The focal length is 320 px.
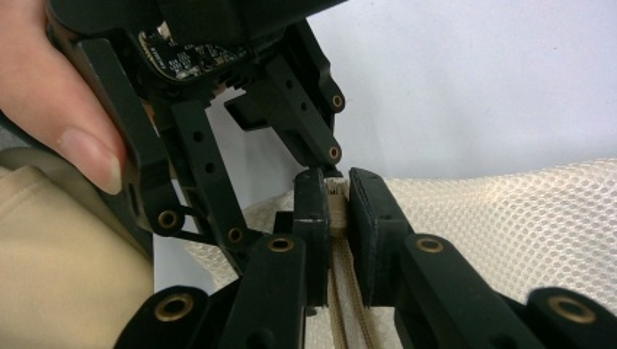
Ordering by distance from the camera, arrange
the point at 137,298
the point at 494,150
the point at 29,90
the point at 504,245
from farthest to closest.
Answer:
the point at 137,298, the point at 494,150, the point at 504,245, the point at 29,90

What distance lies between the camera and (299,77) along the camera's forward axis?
0.487 feet

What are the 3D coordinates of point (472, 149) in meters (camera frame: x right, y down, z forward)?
(0.096, -0.015, 0.185)

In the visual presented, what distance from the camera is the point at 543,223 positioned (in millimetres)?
152

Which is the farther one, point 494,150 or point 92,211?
point 92,211

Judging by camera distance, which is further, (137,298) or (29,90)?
(137,298)

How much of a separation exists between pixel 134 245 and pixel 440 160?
214mm

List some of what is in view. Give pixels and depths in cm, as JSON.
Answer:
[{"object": "zipper tape", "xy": [348, 306], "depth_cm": 9.0}]

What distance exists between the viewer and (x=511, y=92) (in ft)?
0.643

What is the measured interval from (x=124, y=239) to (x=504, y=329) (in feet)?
0.779

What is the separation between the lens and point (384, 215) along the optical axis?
0.075 metres

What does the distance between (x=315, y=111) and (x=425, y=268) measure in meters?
0.094

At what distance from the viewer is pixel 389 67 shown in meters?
0.204

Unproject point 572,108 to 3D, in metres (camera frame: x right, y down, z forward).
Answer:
(0.161, -0.040, 0.191)

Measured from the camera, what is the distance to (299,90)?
0.134 meters

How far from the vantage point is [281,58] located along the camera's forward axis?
0.424 feet

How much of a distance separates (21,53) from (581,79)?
0.277 metres

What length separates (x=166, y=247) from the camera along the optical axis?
0.172 m
